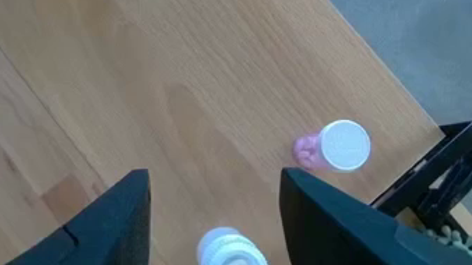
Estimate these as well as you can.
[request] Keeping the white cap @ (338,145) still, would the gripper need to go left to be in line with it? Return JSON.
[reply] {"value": false}
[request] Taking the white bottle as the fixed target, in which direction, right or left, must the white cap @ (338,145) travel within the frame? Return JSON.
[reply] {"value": "left"}
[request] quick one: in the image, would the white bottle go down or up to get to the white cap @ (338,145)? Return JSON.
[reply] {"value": "up"}
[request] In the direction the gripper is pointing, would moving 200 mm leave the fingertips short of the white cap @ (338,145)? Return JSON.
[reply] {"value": false}
